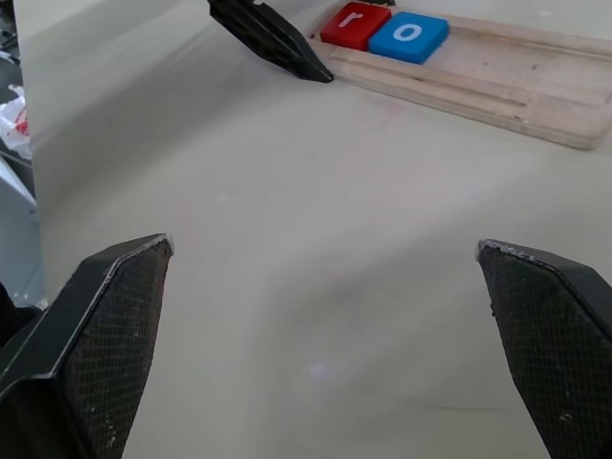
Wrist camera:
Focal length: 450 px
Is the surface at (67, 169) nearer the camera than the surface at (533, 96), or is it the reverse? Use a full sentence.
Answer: Of the surface at (67, 169) and the surface at (533, 96), the one in front from the camera's view is the surface at (533, 96).
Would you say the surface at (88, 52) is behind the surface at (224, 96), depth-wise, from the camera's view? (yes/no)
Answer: yes
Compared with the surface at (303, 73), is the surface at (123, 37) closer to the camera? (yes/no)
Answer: no
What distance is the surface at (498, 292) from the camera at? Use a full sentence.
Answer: Relative to the camera, the surface at (498, 292) sits at a depth of 95 millimetres.
